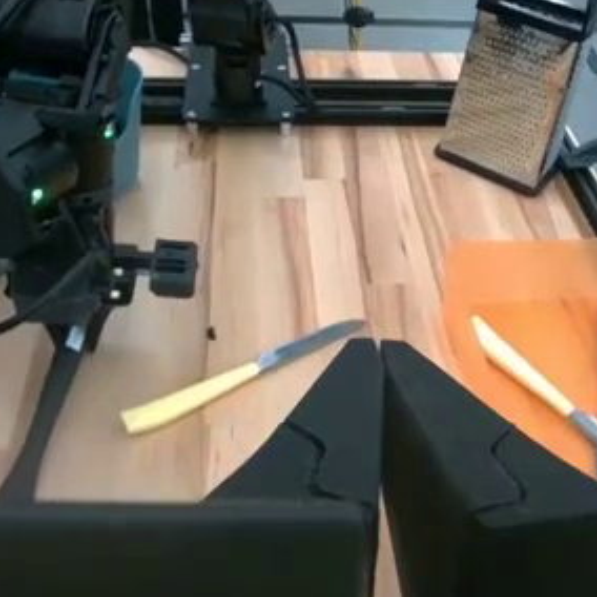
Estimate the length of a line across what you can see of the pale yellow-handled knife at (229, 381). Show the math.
Actual size ~ 21.1 cm
Edge pixels: (124, 426), (363, 326)
Size in the image = sqrt((363 - 124)**2 + (426 - 326)**2) = 259 px
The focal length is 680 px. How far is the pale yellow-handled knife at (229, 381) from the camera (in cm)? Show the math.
Distance = focal length * actual size / size in the image = 680 * 21.1 / 259 = 55.4 cm
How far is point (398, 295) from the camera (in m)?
0.621
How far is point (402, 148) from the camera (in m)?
0.789
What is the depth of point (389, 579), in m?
0.439
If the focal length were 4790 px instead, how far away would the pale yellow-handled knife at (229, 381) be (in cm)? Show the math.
Distance = focal length * actual size / size in the image = 4790 * 21.1 / 259 = 390.2 cm
